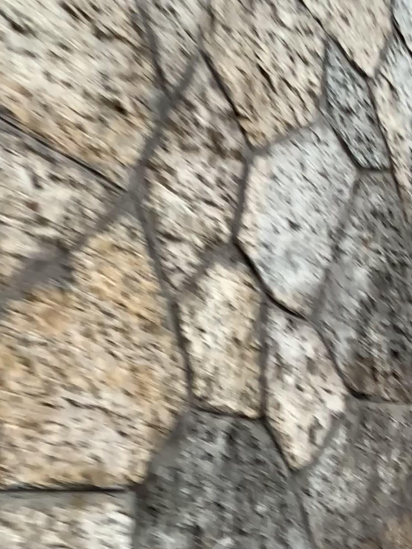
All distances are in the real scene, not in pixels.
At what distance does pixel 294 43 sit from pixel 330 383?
0.81m

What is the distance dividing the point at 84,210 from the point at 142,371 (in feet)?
1.04

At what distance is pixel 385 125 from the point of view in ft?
5.74

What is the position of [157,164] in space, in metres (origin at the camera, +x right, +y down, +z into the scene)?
(-0.09, -0.21, 1.23)

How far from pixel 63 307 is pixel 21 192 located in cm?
21

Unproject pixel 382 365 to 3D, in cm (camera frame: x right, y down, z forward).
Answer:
(46, 23, 172)

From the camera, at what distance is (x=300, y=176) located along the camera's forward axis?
1.51 meters

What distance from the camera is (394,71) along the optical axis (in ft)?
5.90

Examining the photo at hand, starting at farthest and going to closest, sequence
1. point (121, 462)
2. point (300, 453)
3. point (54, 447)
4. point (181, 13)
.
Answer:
point (300, 453)
point (181, 13)
point (121, 462)
point (54, 447)

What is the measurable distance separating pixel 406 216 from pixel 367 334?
1.21ft

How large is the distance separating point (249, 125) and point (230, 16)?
24 centimetres

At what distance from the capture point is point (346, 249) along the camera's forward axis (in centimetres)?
163

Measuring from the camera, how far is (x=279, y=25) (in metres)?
1.47

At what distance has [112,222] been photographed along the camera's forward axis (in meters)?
1.16

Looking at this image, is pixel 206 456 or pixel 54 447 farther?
pixel 206 456

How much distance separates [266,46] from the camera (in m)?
1.44

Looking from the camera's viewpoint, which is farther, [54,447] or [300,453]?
[300,453]

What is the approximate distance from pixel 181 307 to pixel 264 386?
0.28 m

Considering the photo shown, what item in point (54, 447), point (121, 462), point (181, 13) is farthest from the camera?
point (181, 13)

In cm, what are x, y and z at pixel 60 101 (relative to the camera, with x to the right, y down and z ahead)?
(-25, -30, 109)

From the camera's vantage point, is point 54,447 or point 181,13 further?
point 181,13

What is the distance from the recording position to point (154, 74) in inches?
48.4

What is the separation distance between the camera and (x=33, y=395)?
106 cm
